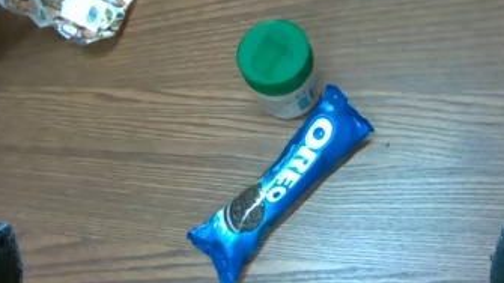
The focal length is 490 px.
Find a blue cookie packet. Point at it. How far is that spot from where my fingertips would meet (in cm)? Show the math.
Where the fingertips would meet: at (251, 250), depth: about 9.5 cm
Blue cookie packet: at (336, 128), depth: about 43.0 cm
Forward = object depth - fingertip depth = 43.0 - 9.5 = 33.5 cm
Right of the fingertips: about 7.4 cm
Down from the fingertips: about 1.6 cm
Total distance = sqrt(forward^2 + right^2 + down^2) = sqrt(33.5^2 + 7.4^2 + 1.6^2) = 34.3 cm
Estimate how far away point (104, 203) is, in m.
0.495
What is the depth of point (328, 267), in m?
0.415
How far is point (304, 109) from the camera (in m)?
0.469
